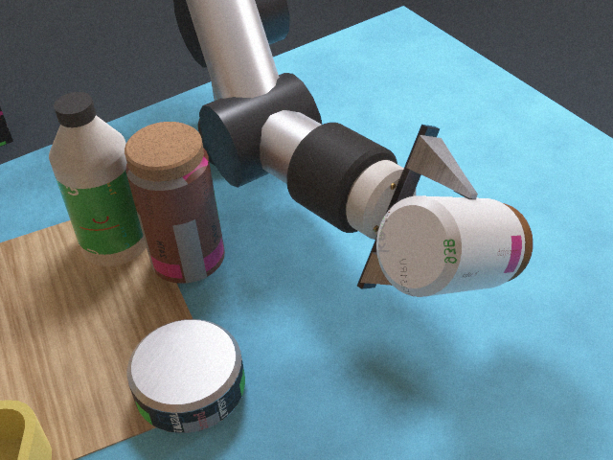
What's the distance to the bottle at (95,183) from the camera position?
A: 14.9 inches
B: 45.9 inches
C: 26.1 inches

C

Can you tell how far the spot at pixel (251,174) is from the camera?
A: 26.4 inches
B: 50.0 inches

A

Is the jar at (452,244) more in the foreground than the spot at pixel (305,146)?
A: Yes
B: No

A

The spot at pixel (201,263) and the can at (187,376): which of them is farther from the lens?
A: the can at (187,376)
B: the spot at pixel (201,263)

B

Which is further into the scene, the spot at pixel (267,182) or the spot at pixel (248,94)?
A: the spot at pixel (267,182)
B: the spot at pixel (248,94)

A

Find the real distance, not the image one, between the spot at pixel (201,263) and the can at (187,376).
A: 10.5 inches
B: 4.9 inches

B

